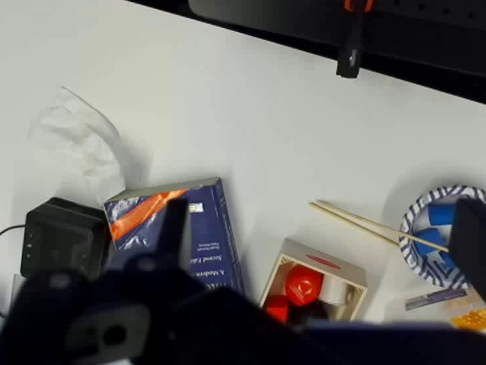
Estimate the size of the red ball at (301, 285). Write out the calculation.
Physical size ≈ 6.0 cm
Endpoints: (294, 304), (309, 268)
Size in the image = √((309 − 294)² + (304 − 268)²) = 39 px
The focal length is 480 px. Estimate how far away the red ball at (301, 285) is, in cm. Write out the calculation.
Distance = focal length × physical size ÷ size in the image = 480 × 6.0 ÷ 39 = 73.8 cm
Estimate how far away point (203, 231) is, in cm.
73.2
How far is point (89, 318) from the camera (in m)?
0.107
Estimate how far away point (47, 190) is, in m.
0.805
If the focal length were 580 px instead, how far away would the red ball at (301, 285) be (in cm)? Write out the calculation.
Distance = focal length × physical size ÷ size in the image = 580 × 6.0 ÷ 39 = 89.2 cm
